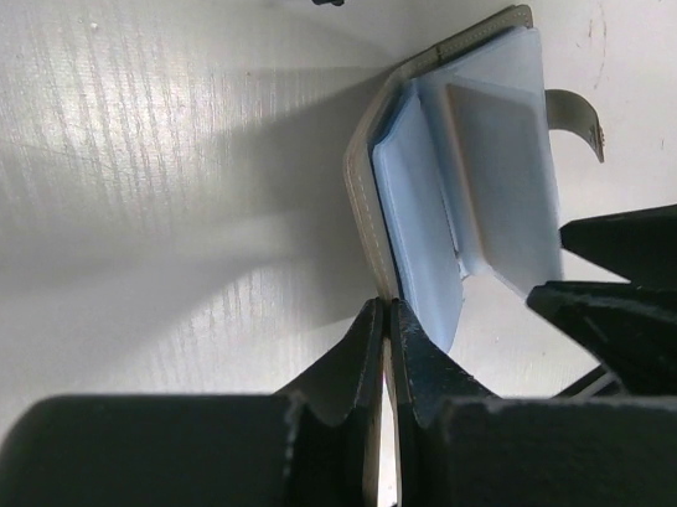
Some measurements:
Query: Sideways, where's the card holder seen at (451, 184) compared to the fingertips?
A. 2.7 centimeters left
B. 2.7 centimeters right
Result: B. 2.7 centimeters right
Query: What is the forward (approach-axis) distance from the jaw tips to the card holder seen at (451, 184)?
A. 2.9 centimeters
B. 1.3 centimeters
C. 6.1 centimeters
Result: C. 6.1 centimeters
